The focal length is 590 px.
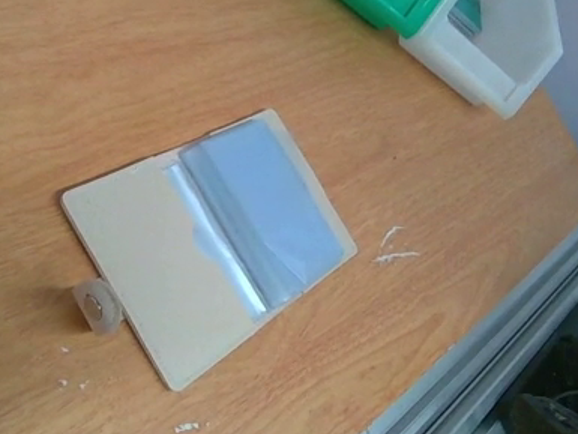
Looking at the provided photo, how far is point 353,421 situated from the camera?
1.064 ft

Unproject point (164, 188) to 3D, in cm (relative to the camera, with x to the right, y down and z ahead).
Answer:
(-6.4, -1.5, 29.5)

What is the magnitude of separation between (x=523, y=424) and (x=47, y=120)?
24.5cm

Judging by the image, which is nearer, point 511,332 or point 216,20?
point 216,20

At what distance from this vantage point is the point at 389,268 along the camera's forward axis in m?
0.391

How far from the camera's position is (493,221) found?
493 mm

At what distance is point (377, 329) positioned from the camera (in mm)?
362

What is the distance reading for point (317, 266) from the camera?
0.339m

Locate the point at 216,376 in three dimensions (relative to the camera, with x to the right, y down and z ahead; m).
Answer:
(-0.035, 0.076, 0.280)

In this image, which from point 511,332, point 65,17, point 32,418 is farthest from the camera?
point 511,332

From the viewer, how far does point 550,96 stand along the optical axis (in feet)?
2.294

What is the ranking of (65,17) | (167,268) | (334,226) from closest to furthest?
(167,268), (65,17), (334,226)

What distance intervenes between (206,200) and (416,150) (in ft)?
0.700

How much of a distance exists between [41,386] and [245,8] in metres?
0.278

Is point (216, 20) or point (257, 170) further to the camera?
point (216, 20)

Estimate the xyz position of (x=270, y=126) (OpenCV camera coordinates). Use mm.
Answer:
(-12, -55, 363)

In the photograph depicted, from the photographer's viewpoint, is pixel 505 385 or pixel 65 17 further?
pixel 505 385

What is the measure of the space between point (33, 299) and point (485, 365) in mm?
310

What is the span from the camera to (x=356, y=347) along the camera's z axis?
346mm

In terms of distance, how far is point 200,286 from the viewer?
0.285 metres

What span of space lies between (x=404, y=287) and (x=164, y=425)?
195 mm

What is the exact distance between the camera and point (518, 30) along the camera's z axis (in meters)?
0.544

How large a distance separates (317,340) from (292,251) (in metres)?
0.051
